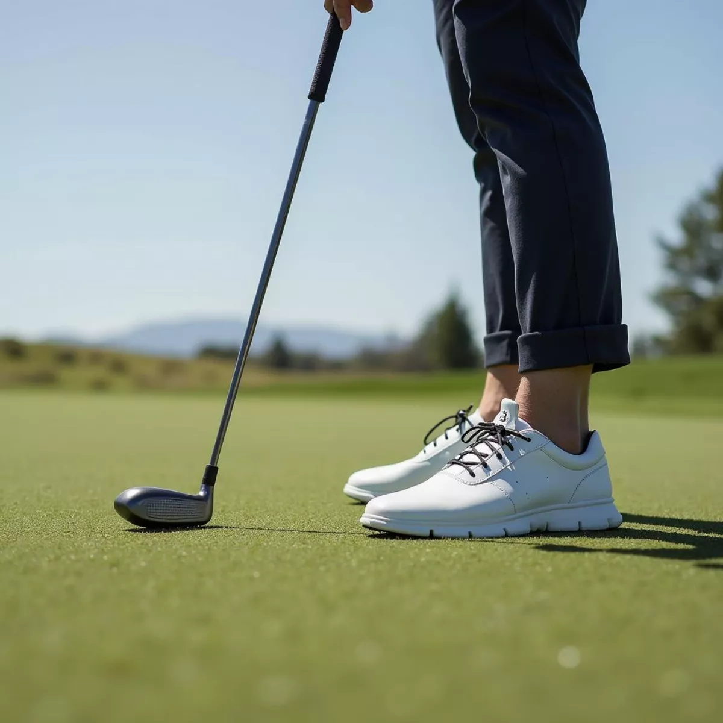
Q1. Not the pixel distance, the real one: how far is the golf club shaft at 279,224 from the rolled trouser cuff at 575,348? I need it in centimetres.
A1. roughly 42 cm

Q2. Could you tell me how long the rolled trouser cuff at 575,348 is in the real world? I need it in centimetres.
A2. roughly 12 cm

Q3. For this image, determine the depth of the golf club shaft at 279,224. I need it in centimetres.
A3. roughly 148 cm

